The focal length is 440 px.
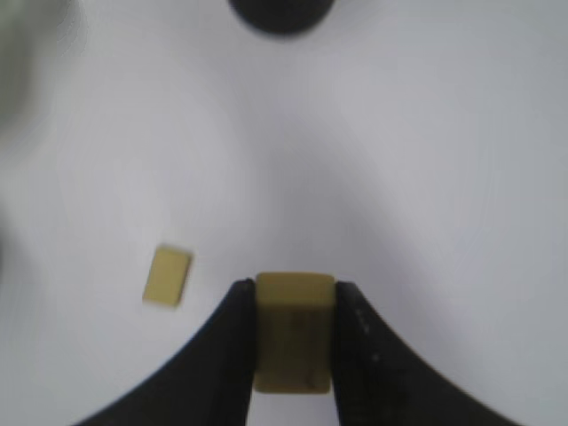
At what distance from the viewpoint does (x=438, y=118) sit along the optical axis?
0.312 meters

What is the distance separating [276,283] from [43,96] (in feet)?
0.813

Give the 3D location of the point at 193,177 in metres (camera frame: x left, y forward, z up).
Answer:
(0.060, 0.291, 0.013)

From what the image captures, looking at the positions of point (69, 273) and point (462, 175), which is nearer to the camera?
point (69, 273)

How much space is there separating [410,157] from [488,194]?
62 millimetres

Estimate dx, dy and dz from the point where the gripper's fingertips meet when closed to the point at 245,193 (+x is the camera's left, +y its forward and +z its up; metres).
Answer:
(0.028, 0.173, 0.034)

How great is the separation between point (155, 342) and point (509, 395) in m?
0.239

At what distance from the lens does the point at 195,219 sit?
0.289 m

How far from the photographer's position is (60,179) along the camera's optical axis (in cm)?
28.3

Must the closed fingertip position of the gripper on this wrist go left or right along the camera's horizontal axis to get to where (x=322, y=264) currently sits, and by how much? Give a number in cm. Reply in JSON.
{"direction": "right", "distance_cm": 2.4}

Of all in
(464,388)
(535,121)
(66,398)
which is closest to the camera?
(66,398)

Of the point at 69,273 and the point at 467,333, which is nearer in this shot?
the point at 69,273

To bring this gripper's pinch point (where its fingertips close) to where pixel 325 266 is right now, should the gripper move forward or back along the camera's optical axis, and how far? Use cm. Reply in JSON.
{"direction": "forward", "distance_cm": 17.5}

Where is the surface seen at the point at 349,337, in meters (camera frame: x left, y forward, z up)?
(-0.014, 0.093, -0.030)

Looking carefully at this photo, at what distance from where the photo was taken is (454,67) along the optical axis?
12.44 inches

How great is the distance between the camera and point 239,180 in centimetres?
29.4

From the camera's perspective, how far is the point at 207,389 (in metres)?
0.071

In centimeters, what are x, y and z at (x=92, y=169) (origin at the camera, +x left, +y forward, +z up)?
(12.4, 28.5, 1.8)

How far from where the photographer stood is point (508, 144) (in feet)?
1.037

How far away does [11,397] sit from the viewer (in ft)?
0.880

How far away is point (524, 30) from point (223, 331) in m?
0.336

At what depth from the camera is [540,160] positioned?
317mm

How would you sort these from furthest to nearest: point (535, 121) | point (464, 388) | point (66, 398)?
point (535, 121) → point (464, 388) → point (66, 398)

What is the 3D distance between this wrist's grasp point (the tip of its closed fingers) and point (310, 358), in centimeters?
1.4

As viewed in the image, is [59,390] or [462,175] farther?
[462,175]

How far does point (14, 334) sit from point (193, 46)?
215 mm

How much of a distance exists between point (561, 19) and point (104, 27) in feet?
1.076
